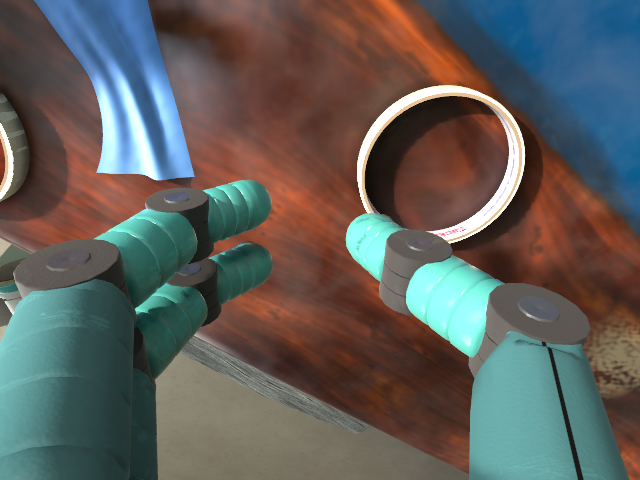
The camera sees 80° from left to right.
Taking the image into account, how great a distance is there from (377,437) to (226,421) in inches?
24.09

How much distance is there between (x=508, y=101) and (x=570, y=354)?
0.150m

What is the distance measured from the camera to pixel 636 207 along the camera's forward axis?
210mm

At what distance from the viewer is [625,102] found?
18.3 cm

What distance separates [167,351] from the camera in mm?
94

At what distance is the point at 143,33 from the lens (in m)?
0.169

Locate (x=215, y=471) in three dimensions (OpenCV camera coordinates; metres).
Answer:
(-0.464, 1.027, 1.680)

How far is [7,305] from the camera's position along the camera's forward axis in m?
0.632

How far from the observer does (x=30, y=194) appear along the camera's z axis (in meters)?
0.212

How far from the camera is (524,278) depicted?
0.234 meters

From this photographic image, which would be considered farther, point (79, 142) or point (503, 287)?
point (79, 142)

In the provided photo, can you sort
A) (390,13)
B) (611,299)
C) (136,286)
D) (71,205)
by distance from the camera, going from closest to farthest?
(136,286), (390,13), (71,205), (611,299)

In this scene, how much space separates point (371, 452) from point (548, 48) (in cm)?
172.9

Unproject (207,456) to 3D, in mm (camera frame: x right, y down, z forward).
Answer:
(-483, 929, 1624)

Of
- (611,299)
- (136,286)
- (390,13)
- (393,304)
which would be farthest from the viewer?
(611,299)

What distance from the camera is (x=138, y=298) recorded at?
81 millimetres

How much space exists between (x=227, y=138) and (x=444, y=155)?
4.43 inches

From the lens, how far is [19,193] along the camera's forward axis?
0.211m

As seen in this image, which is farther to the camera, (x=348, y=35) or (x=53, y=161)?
(x=53, y=161)

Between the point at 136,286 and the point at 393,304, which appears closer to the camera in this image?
the point at 136,286

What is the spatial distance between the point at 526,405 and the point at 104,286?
7.5cm

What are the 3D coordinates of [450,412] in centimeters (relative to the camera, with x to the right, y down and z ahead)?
(10.3, 13.6, 29.9)
